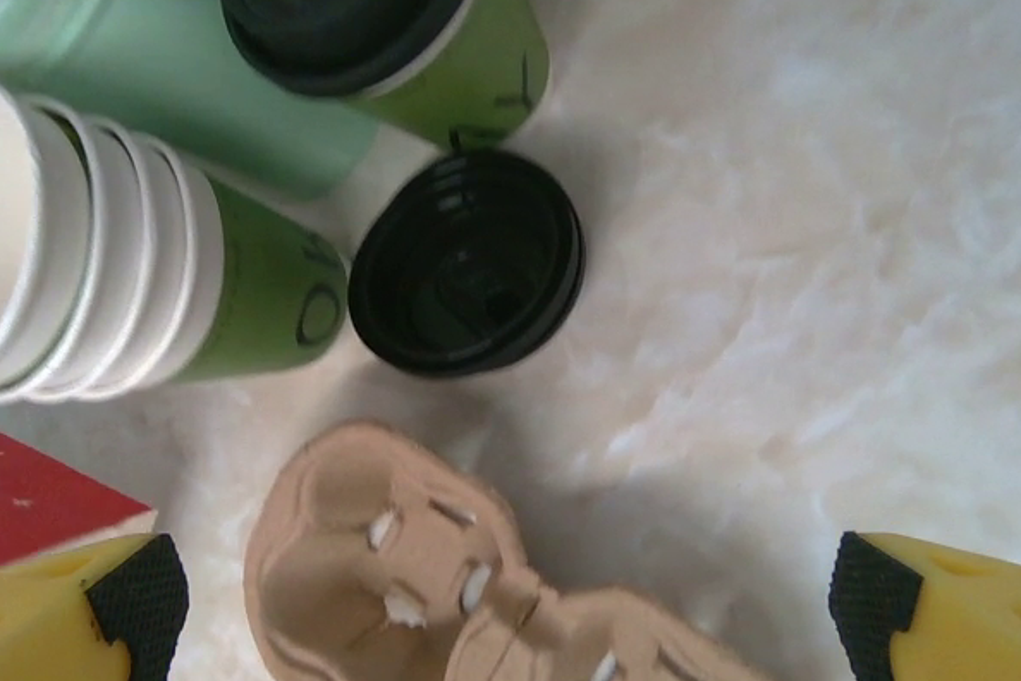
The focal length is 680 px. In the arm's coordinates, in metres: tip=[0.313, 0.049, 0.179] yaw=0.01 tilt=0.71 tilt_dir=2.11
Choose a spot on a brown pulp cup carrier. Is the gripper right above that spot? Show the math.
Brown pulp cup carrier: pixel (396, 601)
Going straight down, the gripper lands at: (691, 469)
Gap right in the image ≈ -0.123 m
Gap up in the image ≈ -0.057 m
Image right, in the arm's axes = (cos(yaw), sin(yaw)) = (cos(0.01), sin(0.01)) = (1.000, 0.010)
Image up, in the arm's axes = (-sin(yaw), cos(yaw)) = (-0.010, 1.000)
Move = gap right × image right + gap up × image up = -0.123 × (1.000, 0.010) + (-0.057) × (-0.010, 1.000) = (-0.122, -0.058) m
Goal = tip + move = (0.313, 0.049) + (-0.122, -0.058) = (0.191, -0.009) m
Length of the move = √((-0.122)² + (-0.058)²) = 0.135 m
Lined up (within 0.02 m)? 0.135 ≥ 0.02, so no
